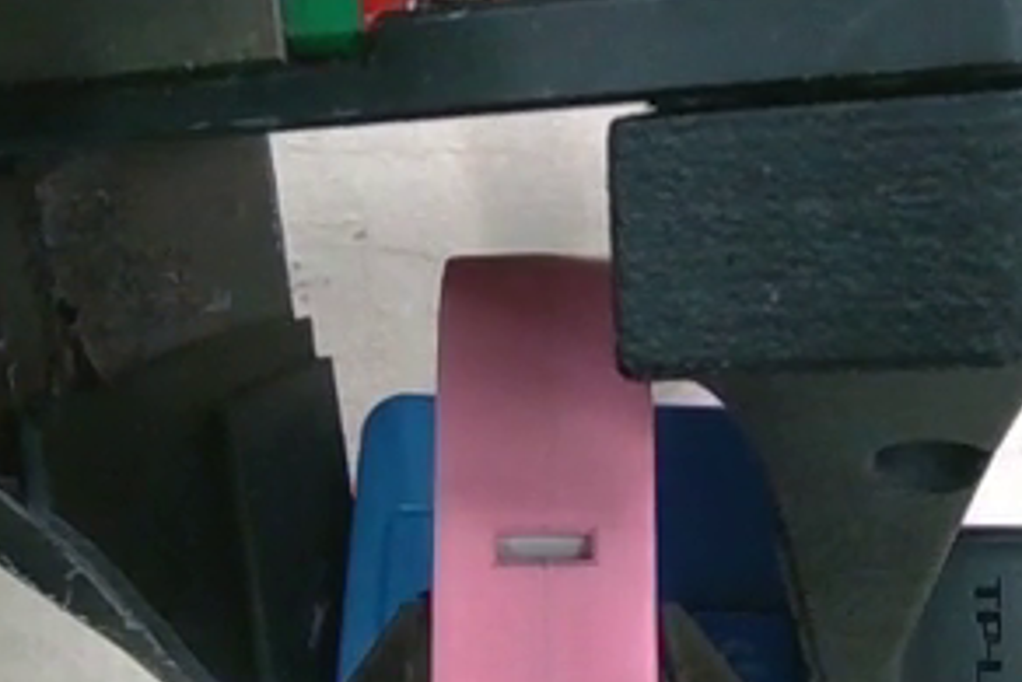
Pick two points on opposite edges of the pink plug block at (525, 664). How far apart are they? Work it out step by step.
Real size ~ 1.6 cm
Opposite edges: (432, 664), (656, 664)
Size in the image = 656 - 432 = 224 px
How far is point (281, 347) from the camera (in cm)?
17.2
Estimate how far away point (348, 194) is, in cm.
28.3
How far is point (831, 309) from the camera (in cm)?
6.7
